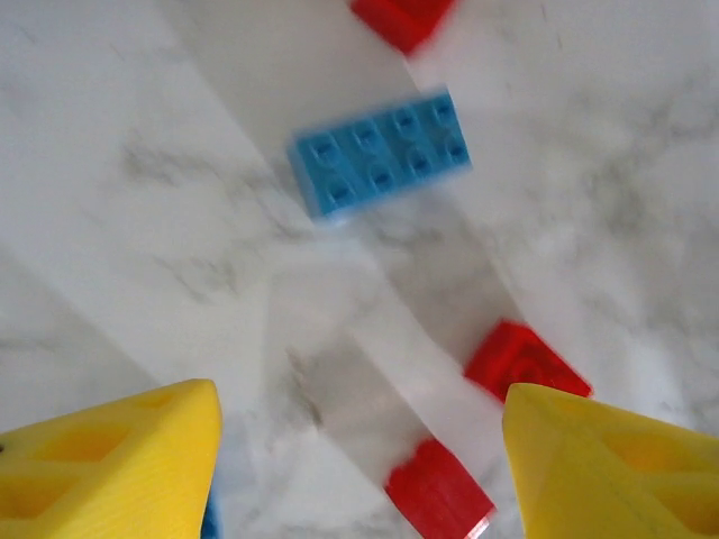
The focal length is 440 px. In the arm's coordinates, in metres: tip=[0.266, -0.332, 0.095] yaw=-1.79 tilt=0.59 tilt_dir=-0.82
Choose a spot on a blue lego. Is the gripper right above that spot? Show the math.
Blue lego: pixel (383, 152)
Where the gripper would land: (290, 335)
Offset right in the image ≈ 0.029 m
Offset up in the image ≈ 0.068 m
Image right, in the arm's axes = (cos(yaw), sin(yaw)) = (cos(-1.79), sin(-1.79)) = (-0.217, -0.976)
Image up, in the arm's axes = (-sin(yaw), cos(yaw)) = (0.976, -0.217)
Move = offset right × image right + offset up × image up = 0.029 × (-0.217, -0.976) + 0.068 × (0.976, -0.217) = (0.060, -0.043) m
Target = tip + move = (0.266, -0.332) + (0.060, -0.043) = (0.326, -0.375) m
Length of the move = √(0.060² + (-0.043)²) = 0.074 m
Lined up (within 0.02 m)? 0.074 ≥ 0.02, so no
